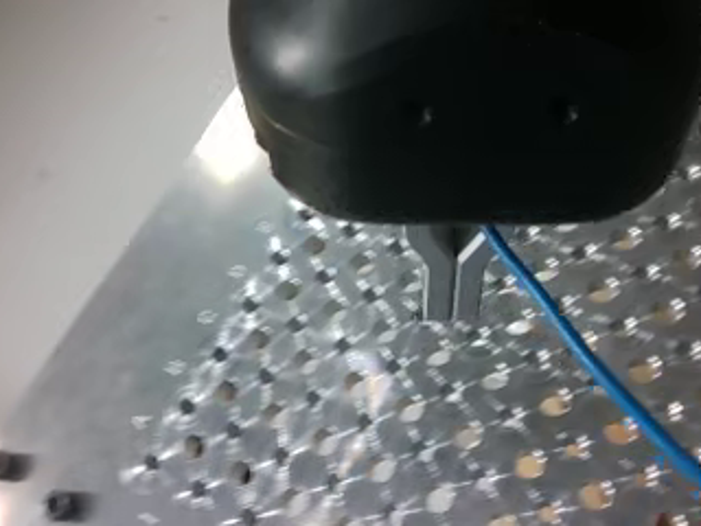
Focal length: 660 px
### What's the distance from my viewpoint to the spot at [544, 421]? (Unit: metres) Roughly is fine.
0.20 m

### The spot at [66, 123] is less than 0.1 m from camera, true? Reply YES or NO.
NO

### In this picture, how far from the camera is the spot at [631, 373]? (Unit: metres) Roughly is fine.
0.20 m

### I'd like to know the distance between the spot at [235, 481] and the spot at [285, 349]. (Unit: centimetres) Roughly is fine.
5 cm

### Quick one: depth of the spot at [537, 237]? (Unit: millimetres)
225 mm

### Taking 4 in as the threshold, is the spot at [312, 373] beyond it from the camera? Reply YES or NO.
YES

